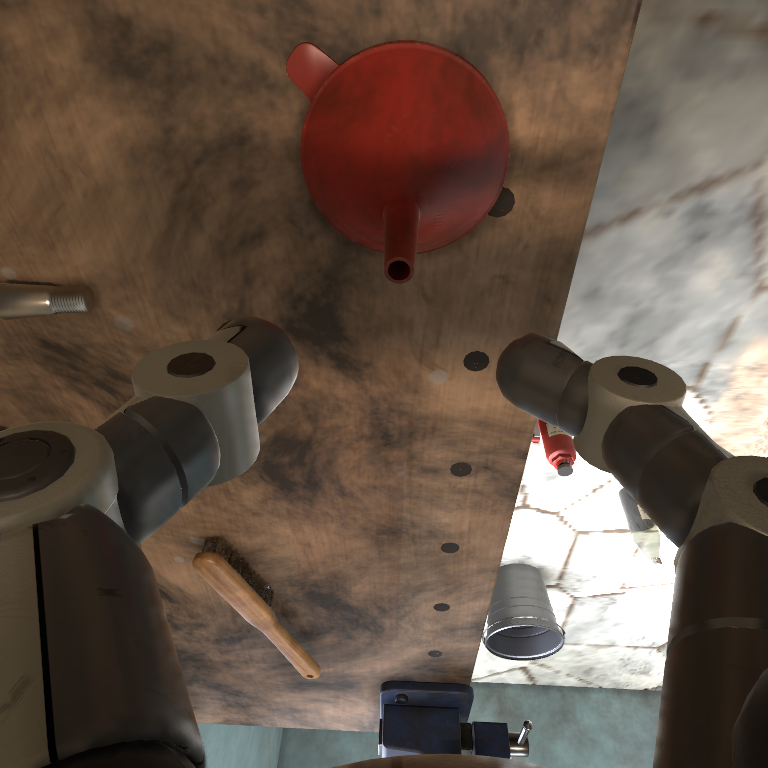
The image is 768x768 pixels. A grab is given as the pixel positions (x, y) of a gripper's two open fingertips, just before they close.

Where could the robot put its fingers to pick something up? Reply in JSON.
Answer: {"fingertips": [[344, 242], [456, 245]]}

